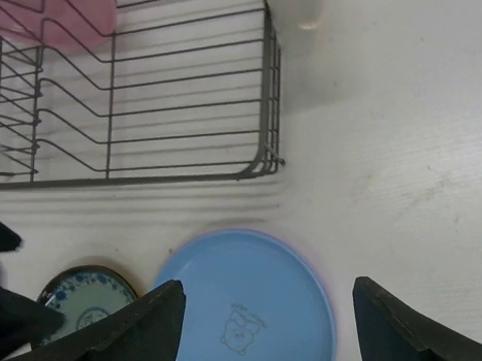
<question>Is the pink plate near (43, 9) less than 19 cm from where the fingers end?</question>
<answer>no</answer>
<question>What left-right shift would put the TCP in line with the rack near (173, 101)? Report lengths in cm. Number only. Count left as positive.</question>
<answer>11.1</answer>
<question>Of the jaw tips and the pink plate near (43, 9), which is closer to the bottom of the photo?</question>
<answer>the jaw tips</answer>
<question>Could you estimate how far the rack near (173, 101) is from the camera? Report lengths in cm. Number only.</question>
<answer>44.1</answer>
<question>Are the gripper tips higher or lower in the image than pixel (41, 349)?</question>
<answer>higher</answer>
